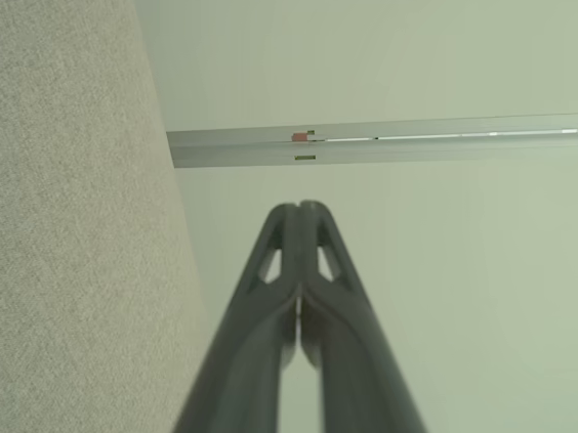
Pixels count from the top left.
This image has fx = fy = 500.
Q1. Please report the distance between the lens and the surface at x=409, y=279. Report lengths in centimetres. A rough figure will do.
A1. 95

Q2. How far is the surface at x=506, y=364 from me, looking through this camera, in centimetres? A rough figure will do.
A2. 105

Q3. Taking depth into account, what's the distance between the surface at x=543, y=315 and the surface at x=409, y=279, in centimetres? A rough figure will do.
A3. 27

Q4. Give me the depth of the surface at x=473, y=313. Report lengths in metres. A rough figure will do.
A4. 0.98

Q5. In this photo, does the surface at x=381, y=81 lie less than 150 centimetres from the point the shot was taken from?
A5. Yes

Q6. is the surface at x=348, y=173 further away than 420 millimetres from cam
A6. Yes

